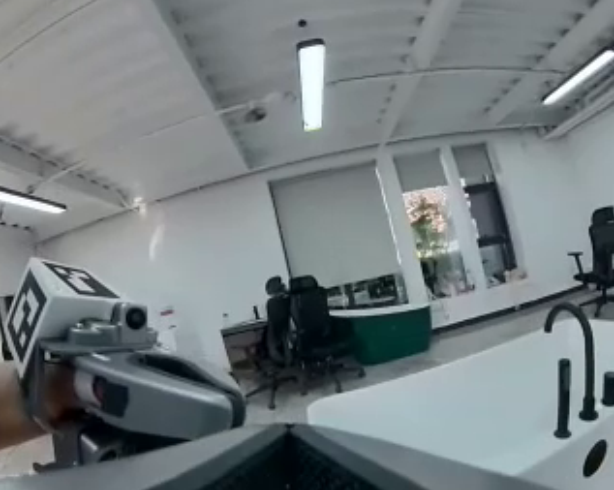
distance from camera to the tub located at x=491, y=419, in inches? about 41.7 in
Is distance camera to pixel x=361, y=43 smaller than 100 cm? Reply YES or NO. NO
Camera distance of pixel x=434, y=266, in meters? about 4.024 m
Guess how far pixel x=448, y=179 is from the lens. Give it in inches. about 161.3 in
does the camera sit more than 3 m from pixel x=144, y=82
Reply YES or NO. NO
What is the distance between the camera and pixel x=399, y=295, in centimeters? about 403.8 cm
